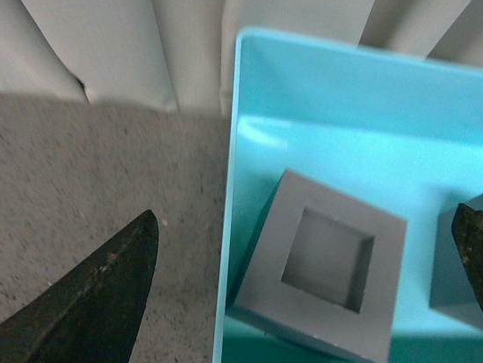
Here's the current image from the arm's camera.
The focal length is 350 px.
The gripper's remaining advance to be level with the blue box seen at (411, 135) is twenty-six centimetres.
The TCP must translate sideways to align with the blue box seen at (411, 135), by fifteen centimetres to the right.
